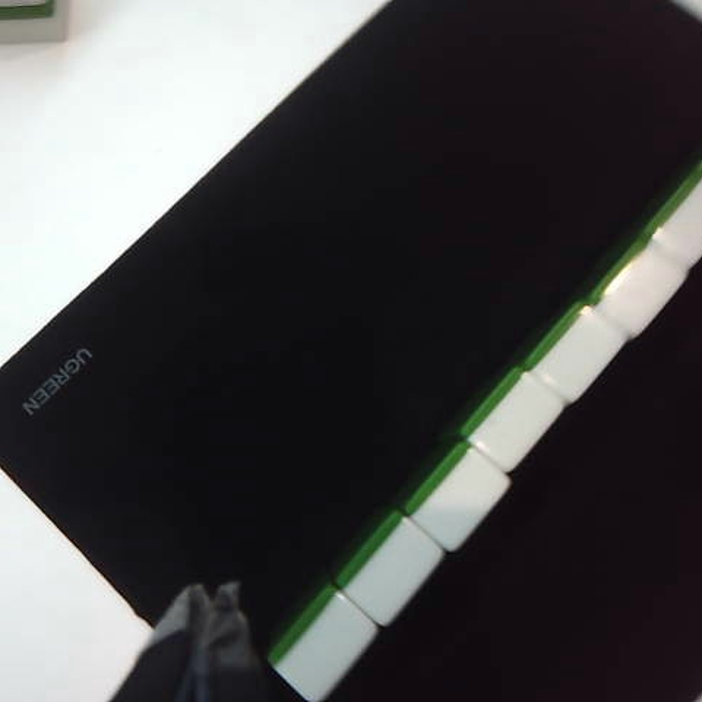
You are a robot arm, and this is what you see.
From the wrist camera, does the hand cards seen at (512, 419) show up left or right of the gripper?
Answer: Right.
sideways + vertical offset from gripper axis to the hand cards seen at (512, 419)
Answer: Right: 9.1 cm; down: 5.1 cm.
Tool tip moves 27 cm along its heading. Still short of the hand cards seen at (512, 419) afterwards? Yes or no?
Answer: No.
